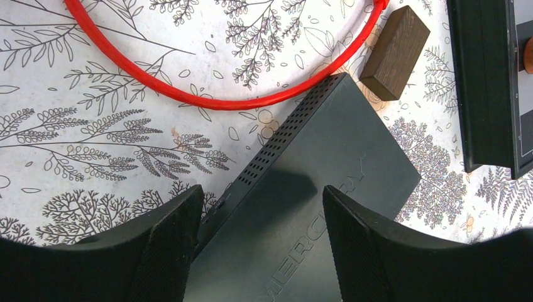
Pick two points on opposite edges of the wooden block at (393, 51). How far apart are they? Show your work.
Actual size ≈ 3.3 cm
Endpoints: (375, 43), (415, 62)
Apparent size = √((415 − 375)² + (62 − 43)²) = 44 px
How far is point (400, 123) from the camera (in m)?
0.213
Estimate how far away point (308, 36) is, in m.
0.171
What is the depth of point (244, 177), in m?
0.153
